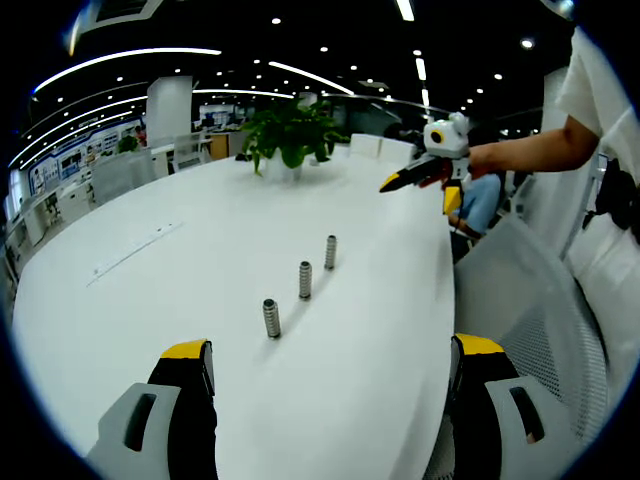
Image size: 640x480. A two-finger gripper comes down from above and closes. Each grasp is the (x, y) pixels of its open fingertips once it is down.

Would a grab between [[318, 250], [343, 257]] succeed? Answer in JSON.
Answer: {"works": true}

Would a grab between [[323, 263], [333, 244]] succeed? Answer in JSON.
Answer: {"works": true}

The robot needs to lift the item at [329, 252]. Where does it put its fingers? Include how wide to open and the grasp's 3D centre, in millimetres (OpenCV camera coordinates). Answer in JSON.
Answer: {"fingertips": [[314, 254], [345, 253]], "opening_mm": 50, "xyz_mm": [3, 18, 329]}

